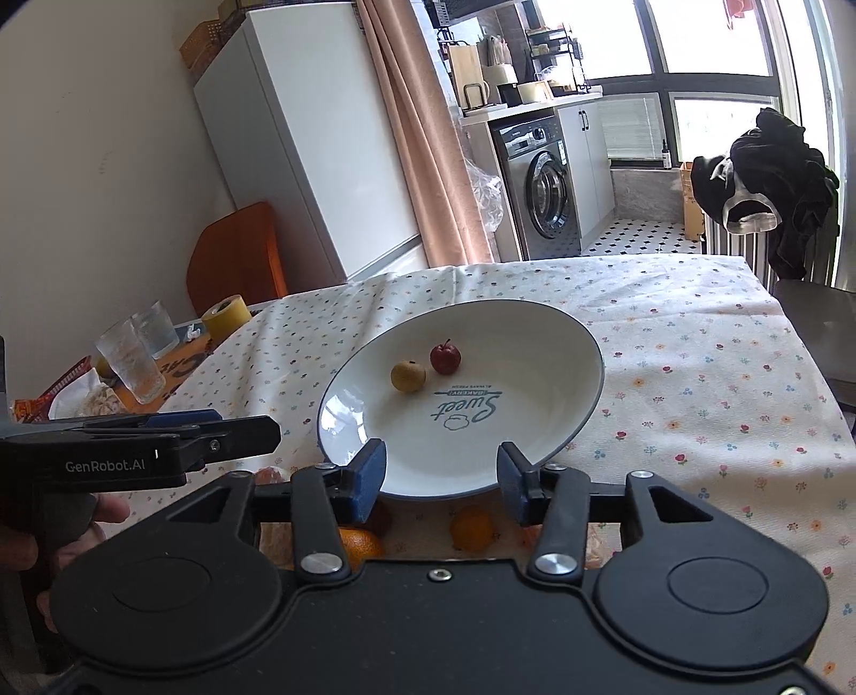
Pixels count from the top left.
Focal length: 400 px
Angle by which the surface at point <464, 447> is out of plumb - 89 degrees
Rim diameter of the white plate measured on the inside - 7.7 inches
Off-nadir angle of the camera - 59 degrees
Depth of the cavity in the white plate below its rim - 1.3 inches
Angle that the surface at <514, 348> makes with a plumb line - 58 degrees
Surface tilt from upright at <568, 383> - 51 degrees
